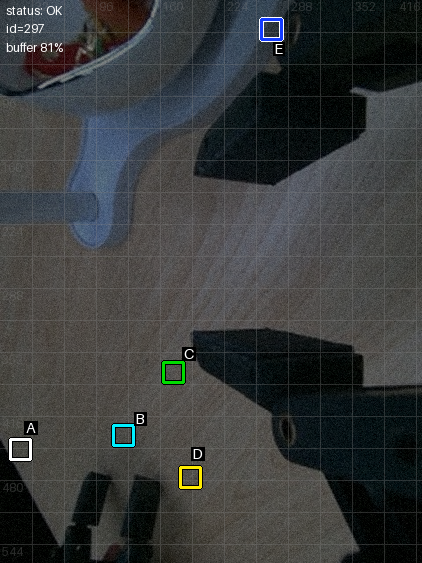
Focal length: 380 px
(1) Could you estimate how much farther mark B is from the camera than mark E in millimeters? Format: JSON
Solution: {"value_mm": 149}
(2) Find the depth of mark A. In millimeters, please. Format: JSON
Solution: {"value_mm": 465}
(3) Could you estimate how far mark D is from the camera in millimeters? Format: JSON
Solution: {"value_mm": 268}
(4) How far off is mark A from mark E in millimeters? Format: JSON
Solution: {"value_mm": 508}
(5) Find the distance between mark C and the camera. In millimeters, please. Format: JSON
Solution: {"value_mm": 259}
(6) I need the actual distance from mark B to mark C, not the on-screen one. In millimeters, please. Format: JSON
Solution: {"value_mm": 97}
